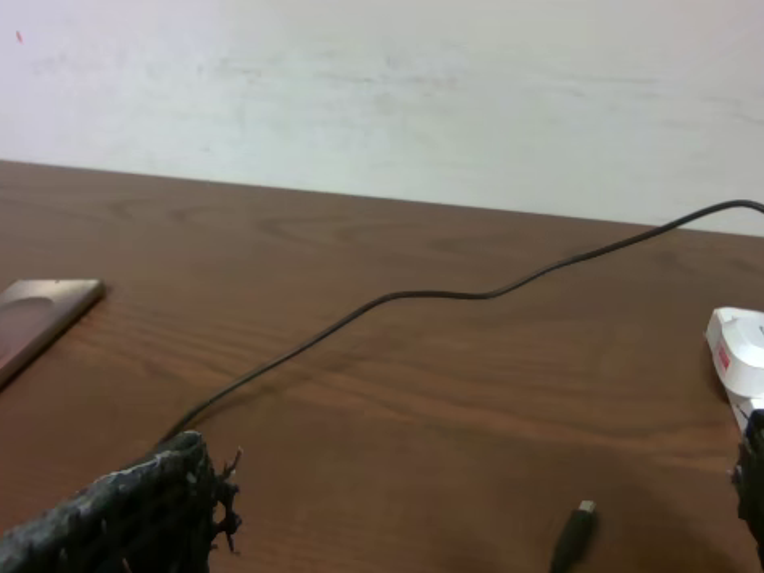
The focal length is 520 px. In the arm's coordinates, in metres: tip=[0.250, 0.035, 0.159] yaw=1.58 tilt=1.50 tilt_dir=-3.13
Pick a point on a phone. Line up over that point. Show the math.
Phone: pixel (7, 330)
Where the gripper would land: below the picture
Gap right in the picture ≈ -0.334 m
Gap up in the picture ≈ 0.248 m
Picture right, in the arm's axes = (cos(yaw), sin(yaw)) = (cos(1.58), sin(1.58)) = (-0.009, 1.000)
Picture up, in the arm's axes = (-sin(yaw), cos(yaw)) = (-1.000, -0.009)
Move = gap right * picture right + gap up * picture up = -0.334 * (-0.009, 1.000) + 0.248 * (-1.000, -0.009) = (-0.245, -0.336) m
Target = tip + move = (0.250, 0.035) + (-0.245, -0.336) = (0.005, -0.301) m
Distance to move = sqrt((-0.245)^2 + (-0.336)^2) = 0.416 m
Lined up already (within 0.02 m)? 0.416 >= 0.02, so no
